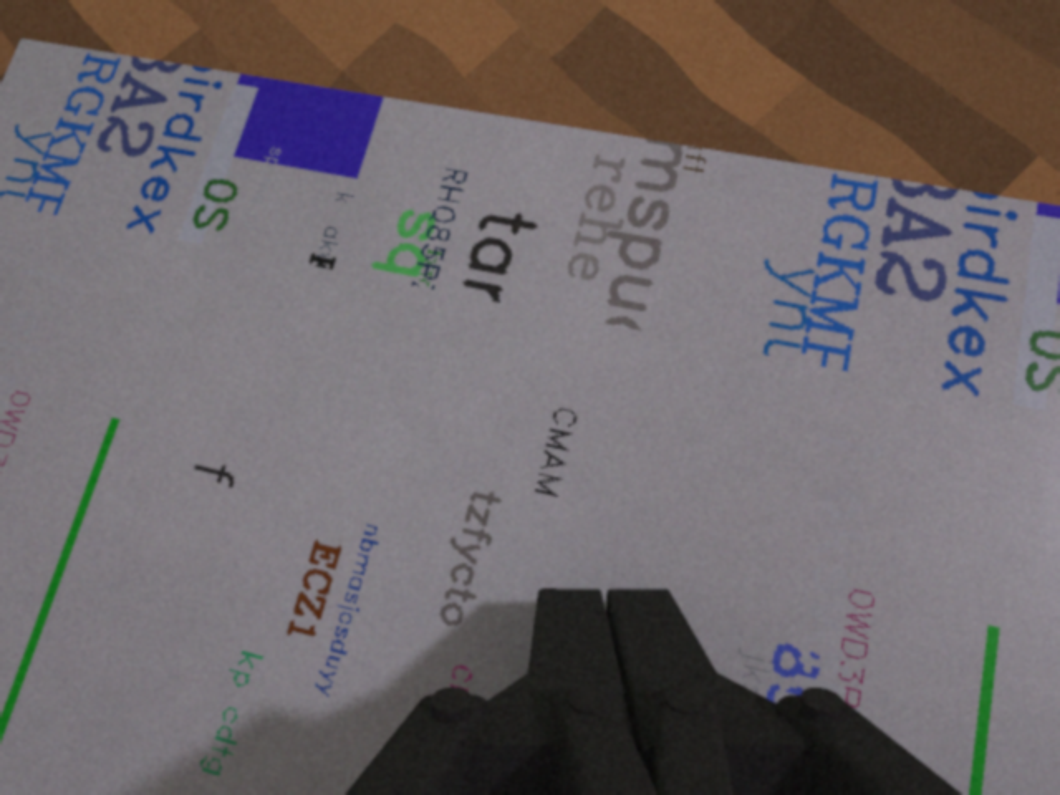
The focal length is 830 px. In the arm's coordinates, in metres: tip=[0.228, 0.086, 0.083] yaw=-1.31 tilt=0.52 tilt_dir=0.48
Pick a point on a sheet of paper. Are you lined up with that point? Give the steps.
Sheet of paper: pixel (491, 421)
Going straight down, the gripper lands at: (602, 648)
Gap right in the picture ~ -0.019 m
Gap up in the picture ~ 0.038 m
Picture right, in the arm's axes = (cos(yaw), sin(yaw)) = (cos(-1.31), sin(-1.31)) = (0.258, -0.966)
Picture up, in the arm's axes = (-sin(yaw), cos(yaw)) = (0.966, 0.258)
Move = gap right * picture right + gap up * picture up = -0.019 * (0.258, -0.966) + 0.038 * (0.966, 0.258) = (0.032, 0.028) m
New position = tip + move = (0.228, 0.086) + (0.032, 0.028) = (0.260, 0.114) m
Length of the move = sqrt(0.032**2 + 0.028**2) = 0.043 m
Lined up (within 0.02 m)? 0.043 >= 0.02, so no
